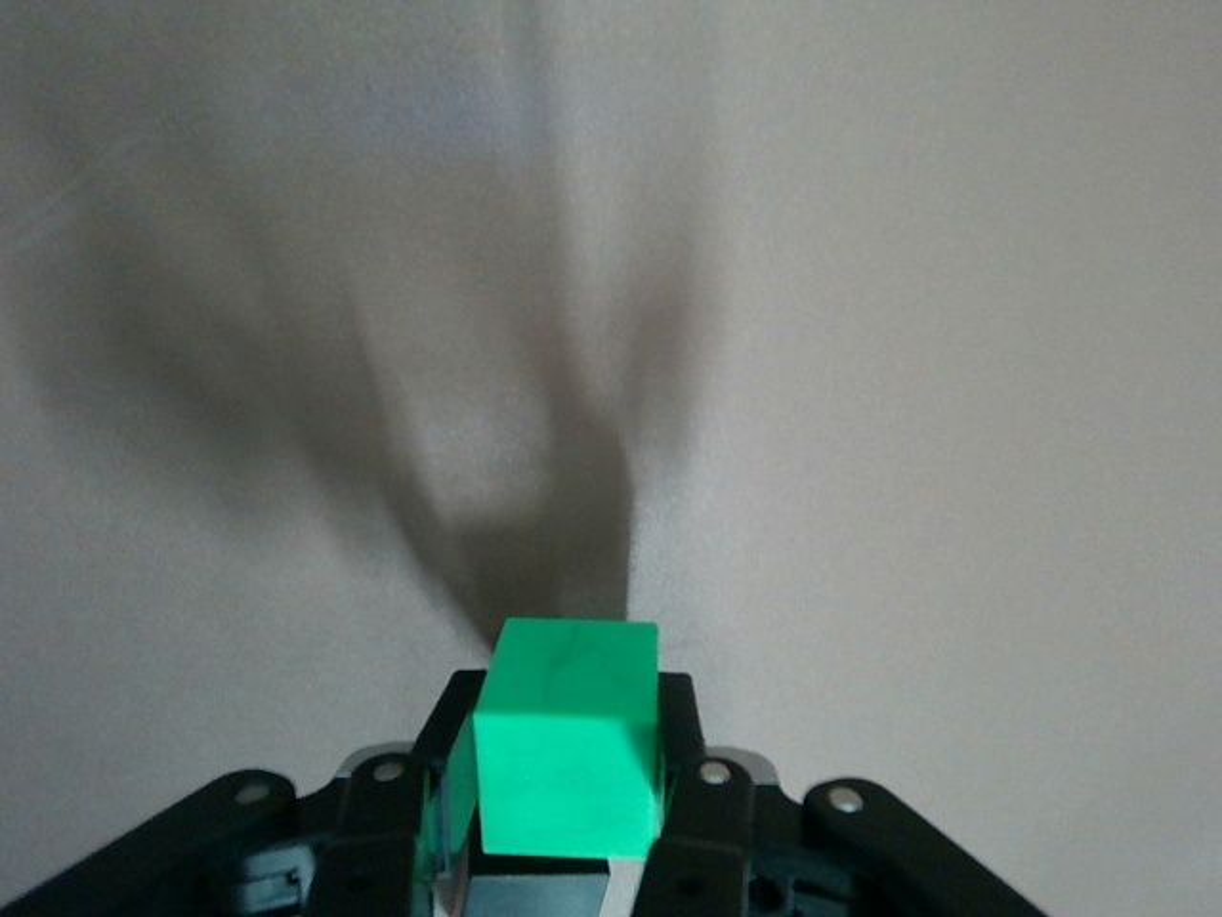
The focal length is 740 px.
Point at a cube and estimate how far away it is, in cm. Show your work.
Location: (566, 746)
Endpoints: (566, 619), (566, 856)
Apparent size = 856 − 619 = 237 px
True size ≈ 4.5 cm
Depth = focal length × true size / apparent size = 740 × 4.5 / 237 = 14.1 cm
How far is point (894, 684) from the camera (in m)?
0.213
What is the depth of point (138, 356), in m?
0.149
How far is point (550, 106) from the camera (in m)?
0.141
